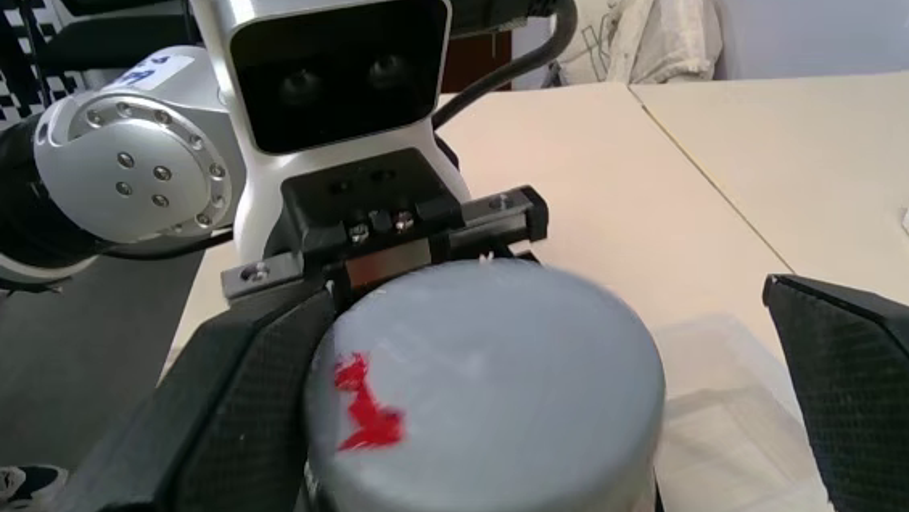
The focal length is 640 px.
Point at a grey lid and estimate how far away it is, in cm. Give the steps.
Location: (523, 379)
Edge pixels: (308, 411), (663, 398)
Size in the image = sqrt((663 - 308)^2 + (411 - 398)^2) = 355 px
Actual size ≈ 4.4 cm
Depth = focal length * actual size / size in the image = 640 * 4.4 / 355 = 7.9 cm
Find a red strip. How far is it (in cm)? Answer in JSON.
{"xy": [377, 424], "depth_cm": 7.6}
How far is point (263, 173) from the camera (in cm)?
14.2
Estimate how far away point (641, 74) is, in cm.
113.4
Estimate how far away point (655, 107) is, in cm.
62.4
